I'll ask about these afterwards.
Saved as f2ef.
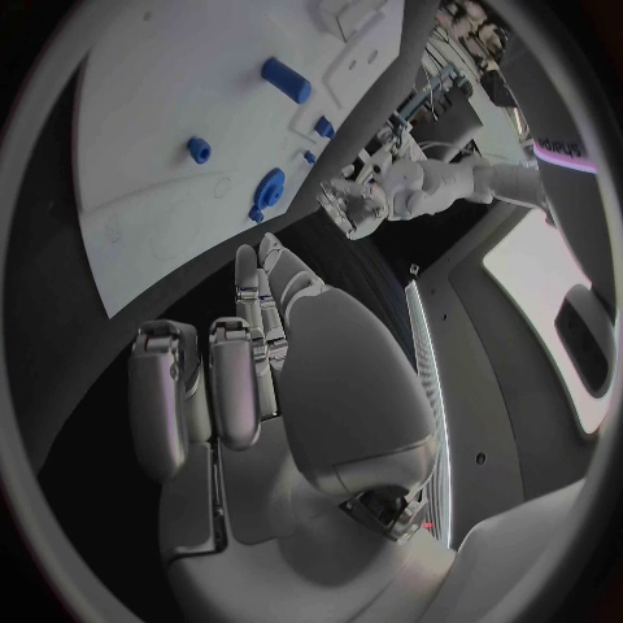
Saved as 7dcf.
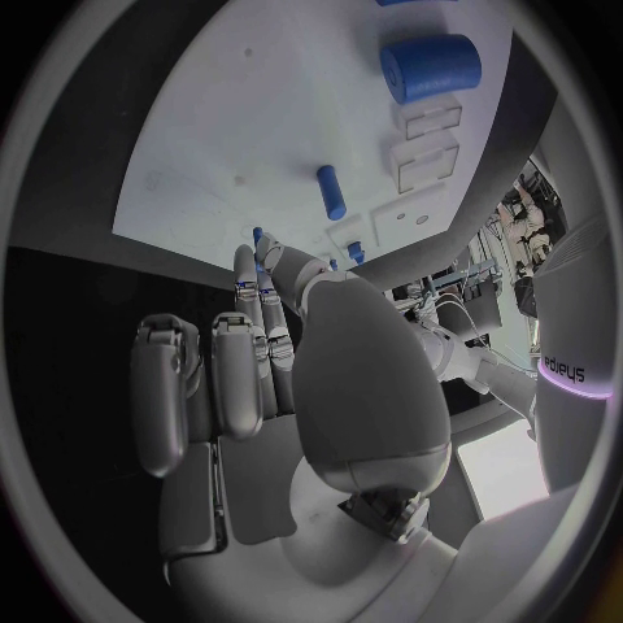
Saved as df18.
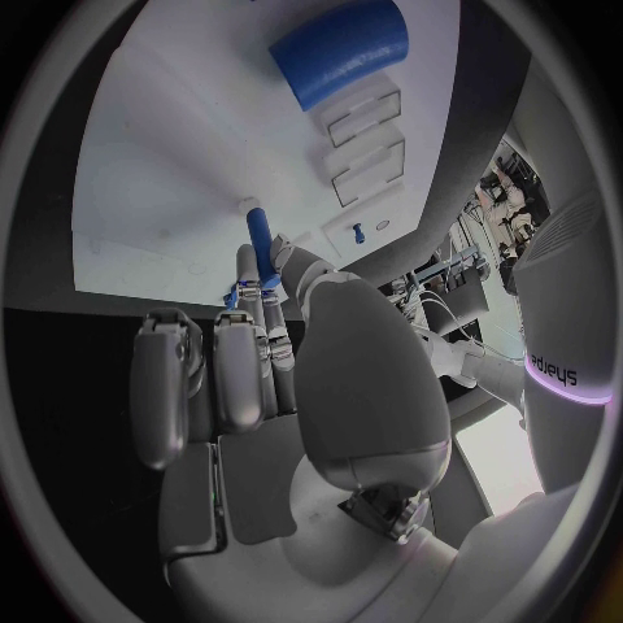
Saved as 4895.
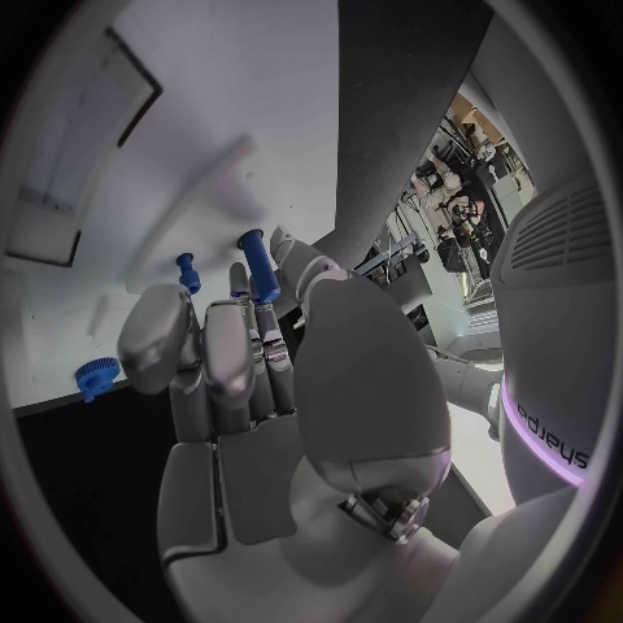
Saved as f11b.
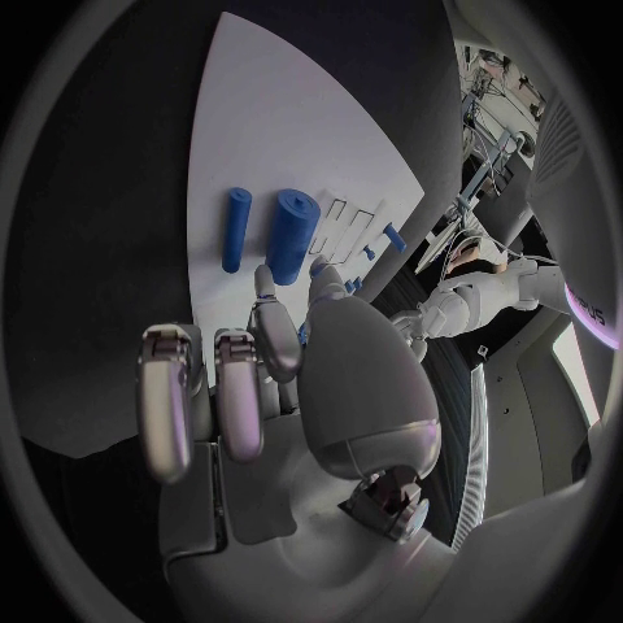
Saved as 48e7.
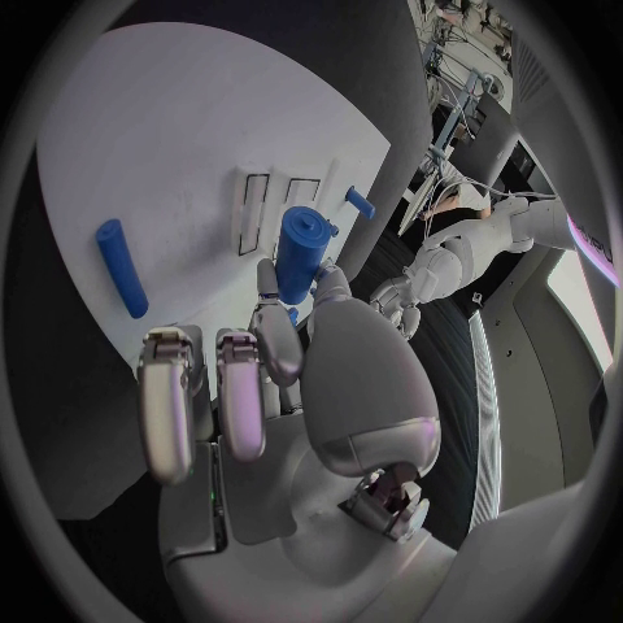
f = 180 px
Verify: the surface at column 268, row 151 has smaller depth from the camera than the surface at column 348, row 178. yes
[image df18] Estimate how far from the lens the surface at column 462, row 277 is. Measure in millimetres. 1063 mm
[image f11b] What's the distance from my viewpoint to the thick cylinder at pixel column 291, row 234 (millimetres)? 116 mm
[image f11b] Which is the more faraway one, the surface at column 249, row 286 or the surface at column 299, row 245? the surface at column 249, row 286
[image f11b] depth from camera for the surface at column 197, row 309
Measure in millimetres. 150 mm
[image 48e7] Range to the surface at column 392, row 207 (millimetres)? 519 mm
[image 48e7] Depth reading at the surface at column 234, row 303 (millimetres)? 189 mm
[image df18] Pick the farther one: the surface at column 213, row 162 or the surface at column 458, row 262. the surface at column 458, row 262
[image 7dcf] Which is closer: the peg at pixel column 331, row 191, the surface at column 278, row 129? the surface at column 278, row 129
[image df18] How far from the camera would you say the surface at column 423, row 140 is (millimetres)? 120 mm
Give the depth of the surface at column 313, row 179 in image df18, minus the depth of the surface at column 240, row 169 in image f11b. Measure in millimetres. 52 mm
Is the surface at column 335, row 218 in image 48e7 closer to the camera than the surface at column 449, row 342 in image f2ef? yes
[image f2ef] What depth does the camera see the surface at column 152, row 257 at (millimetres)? 134 mm
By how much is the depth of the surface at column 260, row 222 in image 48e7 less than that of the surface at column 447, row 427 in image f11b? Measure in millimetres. 968 mm
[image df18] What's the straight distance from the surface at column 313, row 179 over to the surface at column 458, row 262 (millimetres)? 1551 mm
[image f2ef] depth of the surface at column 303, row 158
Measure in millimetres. 270 mm
